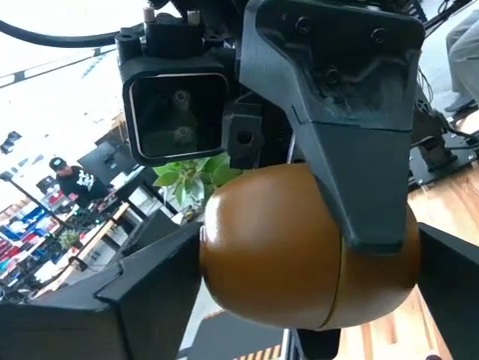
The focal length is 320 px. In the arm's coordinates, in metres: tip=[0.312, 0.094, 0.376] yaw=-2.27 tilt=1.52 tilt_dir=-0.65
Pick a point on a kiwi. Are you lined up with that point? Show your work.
Kiwi: pixel (302, 245)
Going straight down, the gripper lands: below the image
Error right in the image ≈ 0.006 m
Error up in the image ≈ -0.029 m (measured in the arm's xy plane; from this camera angle, the point appears above the landing spot)
Image right, in the arm's axes = (cos(yaw), sin(yaw)) = (cos(-2.27), sin(-2.27)) = (-0.644, -0.765)
Image up, in the arm's axes = (-sin(yaw), cos(yaw)) = (0.765, -0.644)
Move = error right * image right + error up * image up = 0.006 * (-0.644, -0.765) + (-0.029) * (0.765, -0.644) = (-0.026, 0.014) m
New position = tip + move = (0.312, 0.094) + (-0.026, 0.014) = (0.286, 0.108) m
Distance to move = sqrt((-0.026)^2 + 0.014^2) = 0.030 m
Lined up (within 0.02 m)? 0.030 >= 0.02, so no
